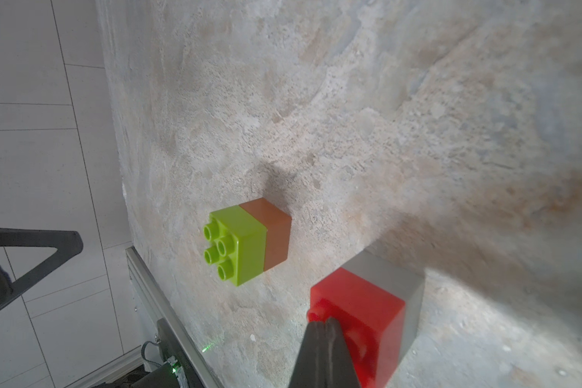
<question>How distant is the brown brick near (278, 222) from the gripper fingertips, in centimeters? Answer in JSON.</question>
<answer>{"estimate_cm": 7.2}</answer>
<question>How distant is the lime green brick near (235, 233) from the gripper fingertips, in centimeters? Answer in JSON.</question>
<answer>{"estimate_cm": 7.0}</answer>
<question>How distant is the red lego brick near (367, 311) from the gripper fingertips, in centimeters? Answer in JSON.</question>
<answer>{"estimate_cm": 1.9}</answer>
